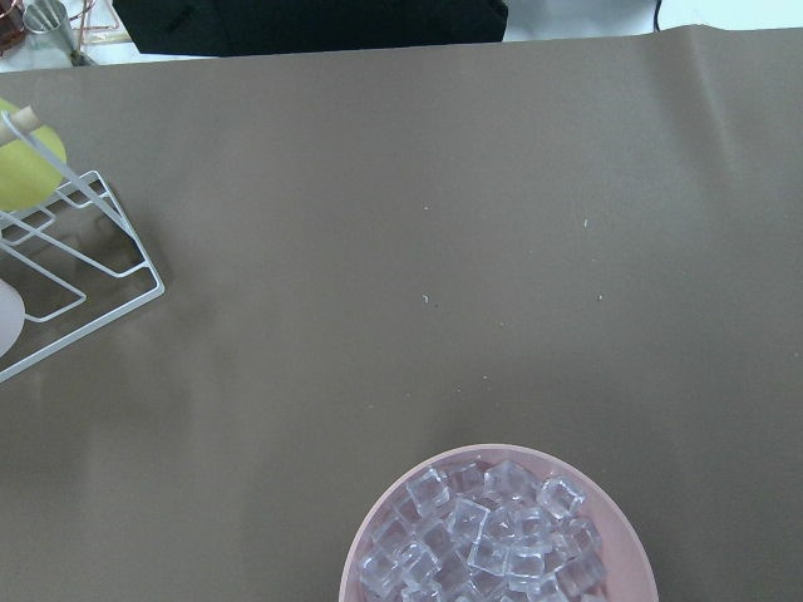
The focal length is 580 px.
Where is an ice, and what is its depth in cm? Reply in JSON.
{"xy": [561, 498], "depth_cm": 39.8}
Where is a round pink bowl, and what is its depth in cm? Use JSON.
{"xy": [631, 582], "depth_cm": 37.9}
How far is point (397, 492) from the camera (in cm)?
37.3
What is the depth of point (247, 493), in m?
0.457
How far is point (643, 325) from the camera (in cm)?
50.8
